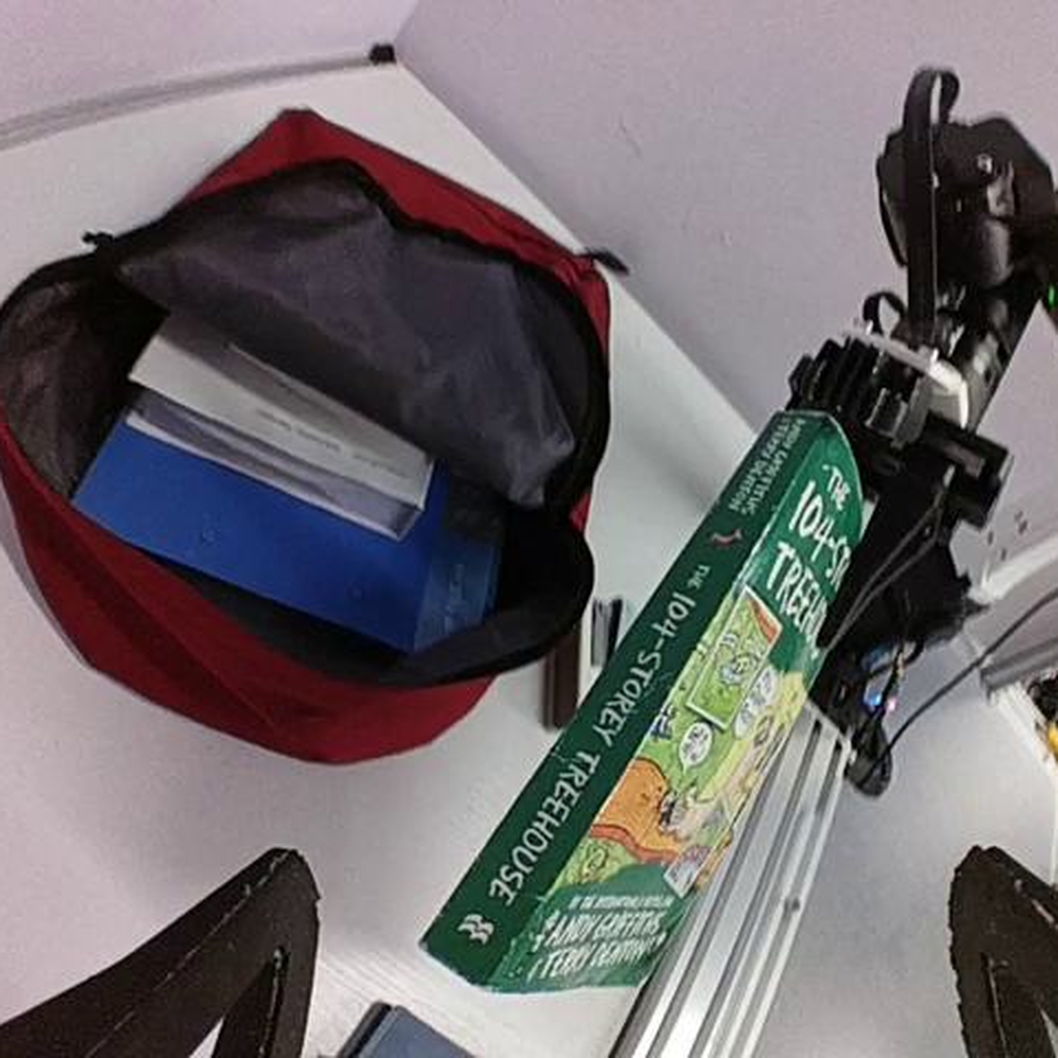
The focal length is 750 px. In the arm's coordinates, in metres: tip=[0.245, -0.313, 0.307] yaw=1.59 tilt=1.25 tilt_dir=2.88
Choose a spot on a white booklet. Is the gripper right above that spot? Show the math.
White booklet: pixel (285, 411)
Where the gripper would land: (234, 954)
Error right in the picture ≈ -0.060 m, ignoring height (the point only appears right of the landing spot because of the viewpoint)
Error up in the picture ≈ 0.259 m
Picture right, in the arm's axes = (cos(yaw), sin(yaw)) = (cos(1.59), sin(1.59)) = (-0.019, 1.000)
Picture up, in the arm's axes = (-sin(yaw), cos(yaw)) = (-1.000, -0.019)
Move = error right × picture right + error up × picture up = -0.060 × (-0.019, 1.000) + 0.259 × (-1.000, -0.019) = (-0.258, -0.065) m
New position = tip + move = (0.245, -0.313) + (-0.258, -0.065) = (-0.013, -0.378) m
Length of the move = √((-0.258)² + (-0.065)²) = 0.266 m
Lined up (within 0.02 m)? 0.266 ≥ 0.02, so no
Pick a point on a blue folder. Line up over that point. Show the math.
Blue folder: pixel (267, 532)
Where the gripper would land: (234, 954)
Error right in the picture ≈ -0.041 m, ignoring height (the point only appears right of the landing spot because of the viewpoint)
Error up in the picture ≈ 0.208 m
Picture right, in the arm's axes = (cos(yaw), sin(yaw)) = (cos(1.59), sin(1.59)) = (-0.019, 1.000)
Picture up, in the arm's axes = (-sin(yaw), cos(yaw)) = (-1.000, -0.019)
Move = error right × picture right + error up × picture up = -0.041 × (-0.019, 1.000) + 0.208 × (-1.000, -0.019) = (-0.207, -0.045) m
New position = tip + move = (0.245, -0.313) + (-0.207, -0.045) = (0.038, -0.358) m
Length of the move = √((-0.207)² + (-0.045)²) = 0.212 m
Lined up before the move (within 0.02 m)? 0.212 ≥ 0.02, so no
